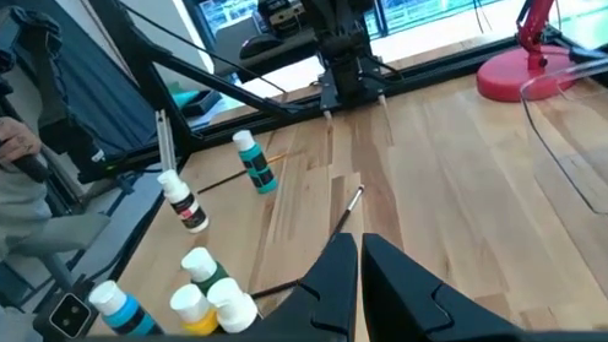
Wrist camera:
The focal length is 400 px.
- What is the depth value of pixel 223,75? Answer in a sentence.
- It's 41.2 in away.
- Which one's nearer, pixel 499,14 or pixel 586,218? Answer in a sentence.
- That would be pixel 586,218.
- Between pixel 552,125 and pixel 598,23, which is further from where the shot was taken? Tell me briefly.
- Pixel 598,23, I'd say.
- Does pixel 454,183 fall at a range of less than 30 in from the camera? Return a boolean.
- true
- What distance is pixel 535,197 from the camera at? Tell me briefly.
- Somewhere near 16.6 in.
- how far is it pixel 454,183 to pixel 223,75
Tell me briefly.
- Just about 28.8 in.
